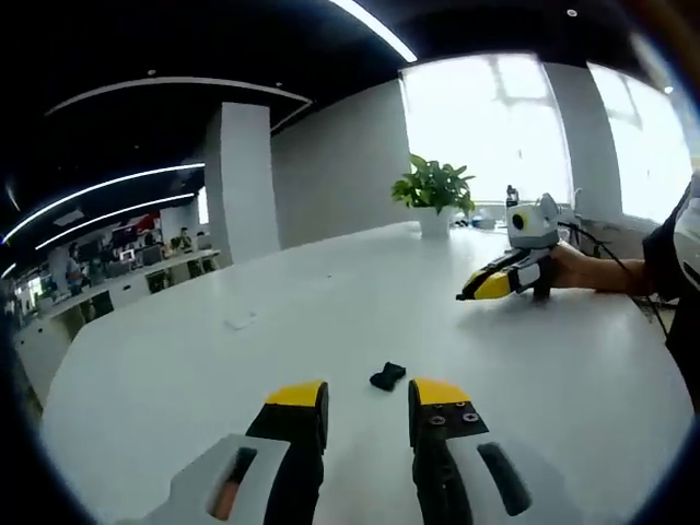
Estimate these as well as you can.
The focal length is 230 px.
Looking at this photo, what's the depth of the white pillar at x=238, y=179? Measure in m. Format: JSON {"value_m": 2.270}
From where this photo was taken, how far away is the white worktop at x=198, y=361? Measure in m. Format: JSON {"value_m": 0.218}
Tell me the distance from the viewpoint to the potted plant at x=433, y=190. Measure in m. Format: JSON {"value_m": 0.893}
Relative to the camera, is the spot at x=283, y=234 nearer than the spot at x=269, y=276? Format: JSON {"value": false}
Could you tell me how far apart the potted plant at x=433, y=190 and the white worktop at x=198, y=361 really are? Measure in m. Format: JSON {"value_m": 0.959}
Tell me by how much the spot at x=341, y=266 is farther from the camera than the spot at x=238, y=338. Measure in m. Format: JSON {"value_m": 0.319}
